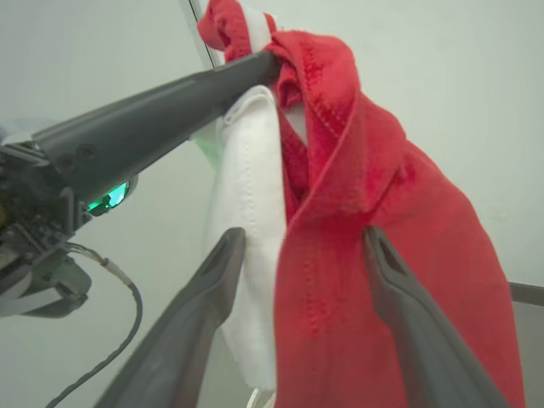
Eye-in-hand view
Say the depth of the spot at pixel (164, 23). Measure in inches. Number only.
28.6

For the log: distance between the spot at pixel (112, 292) and the spot at pixel (232, 74), in inches? Number only.
25.8

please estimate depth for the spot at pixel (112, 292)
Measure in inches. Number only.
25.5

Tell me if the spot at pixel (262, 170) is nearer to the camera than 10 in.
yep

